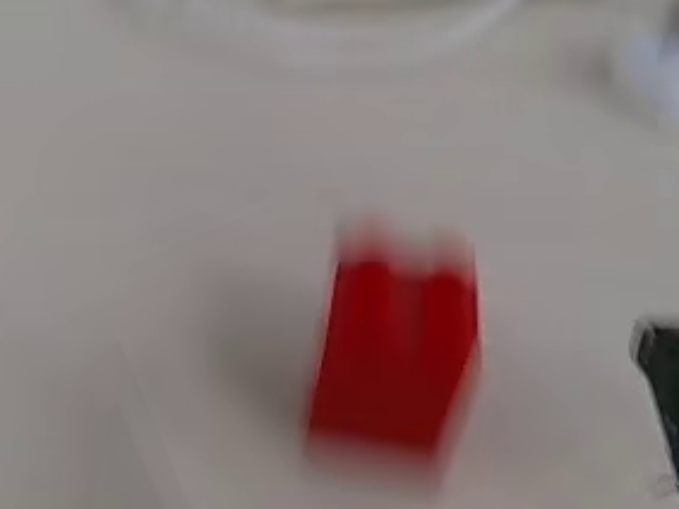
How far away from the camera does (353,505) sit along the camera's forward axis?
0.200 m

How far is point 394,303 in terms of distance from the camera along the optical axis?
0.675 feet

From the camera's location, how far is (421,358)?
0.197 m

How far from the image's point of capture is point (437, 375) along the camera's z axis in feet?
0.650

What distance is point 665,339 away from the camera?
0.099 metres

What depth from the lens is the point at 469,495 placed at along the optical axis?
0.666 feet

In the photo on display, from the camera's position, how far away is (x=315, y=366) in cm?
22.4

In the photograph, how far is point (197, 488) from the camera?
19.7 cm
